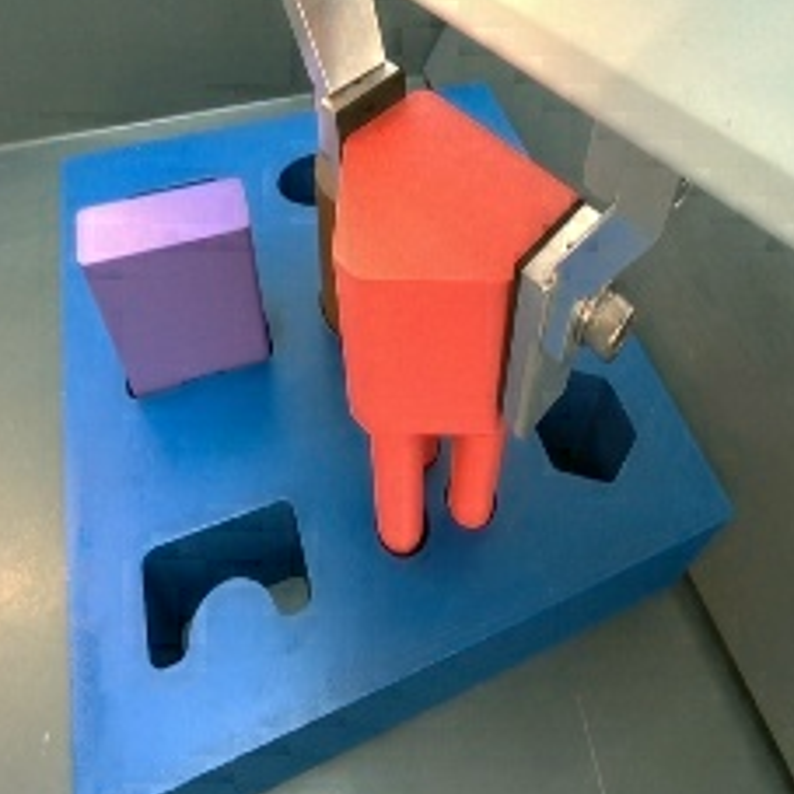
- Edge to edge, how wide is the purple cube? Measure in cm. Tell me briefly.
- 5.0 cm, roughly.
- What's the distance to the blue board from the camera position? Measure in cm. Tell me briefly.
- Looks like 16.3 cm.
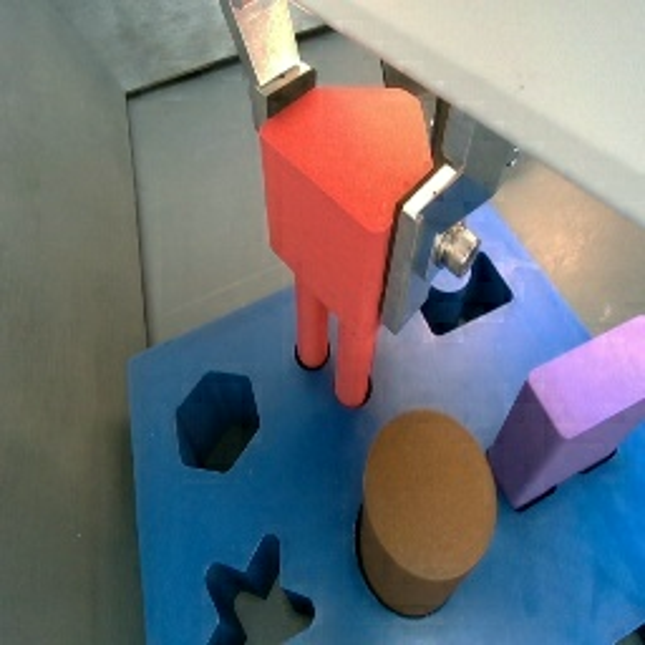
- Edge to edge, how wide is the brown cylinder? Measure in cm. Tell me briefly.
- 3.9 cm, roughly.
- What's the distance to the blue board from the camera position? Measure in cm. Tell me briefly.
- Looks like 15.4 cm.
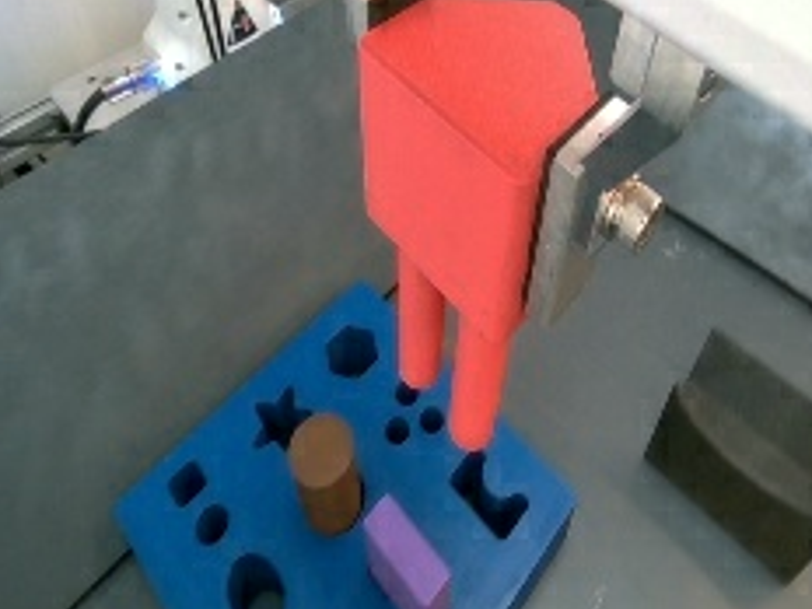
- What's the distance to the brown cylinder from the camera position? Measure in cm. Tell me briefly.
- Looks like 34.1 cm.
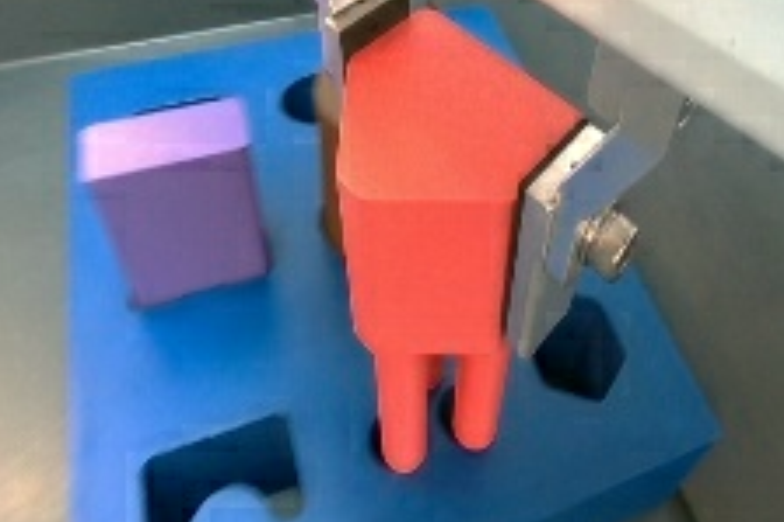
- What's the distance to the purple cube from the camera position? Measure in cm. Tell me briefly.
- Looks like 18.5 cm.
